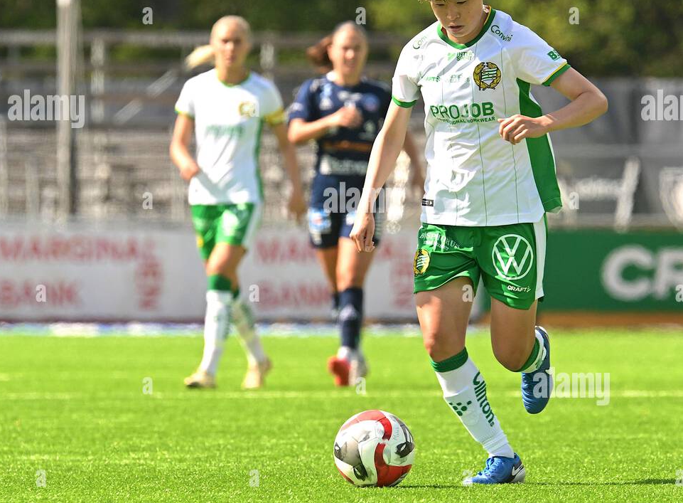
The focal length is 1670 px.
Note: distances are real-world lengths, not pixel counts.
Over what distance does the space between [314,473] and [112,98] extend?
931 inches

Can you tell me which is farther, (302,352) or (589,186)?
(589,186)

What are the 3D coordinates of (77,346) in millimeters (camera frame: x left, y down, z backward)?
(2744, 981, -17405)

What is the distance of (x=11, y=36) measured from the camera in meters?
32.1

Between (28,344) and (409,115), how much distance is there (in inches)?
436

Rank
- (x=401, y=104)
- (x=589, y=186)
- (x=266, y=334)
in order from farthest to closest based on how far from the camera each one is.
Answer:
(x=589, y=186) > (x=266, y=334) > (x=401, y=104)

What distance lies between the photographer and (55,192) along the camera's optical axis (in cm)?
2879

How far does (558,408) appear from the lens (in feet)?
34.7

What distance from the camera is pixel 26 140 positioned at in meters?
30.5

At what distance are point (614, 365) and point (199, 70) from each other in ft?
60.2

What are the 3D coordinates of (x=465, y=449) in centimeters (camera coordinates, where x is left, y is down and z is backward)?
(-61, 98, -830)

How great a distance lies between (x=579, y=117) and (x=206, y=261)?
220 inches

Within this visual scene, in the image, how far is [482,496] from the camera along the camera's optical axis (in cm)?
658

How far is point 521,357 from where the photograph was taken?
7.16 m

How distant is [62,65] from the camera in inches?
1001

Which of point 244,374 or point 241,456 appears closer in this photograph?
point 241,456

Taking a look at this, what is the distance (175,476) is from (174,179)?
2011cm

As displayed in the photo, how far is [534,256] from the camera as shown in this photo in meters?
7.04

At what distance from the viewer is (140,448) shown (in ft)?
27.4

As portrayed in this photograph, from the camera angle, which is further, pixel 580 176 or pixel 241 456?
pixel 580 176

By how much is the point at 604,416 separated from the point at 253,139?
131 inches

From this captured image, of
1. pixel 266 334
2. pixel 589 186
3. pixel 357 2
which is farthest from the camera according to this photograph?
pixel 357 2

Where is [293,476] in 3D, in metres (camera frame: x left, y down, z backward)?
(0.21, 0.97, -7.25)
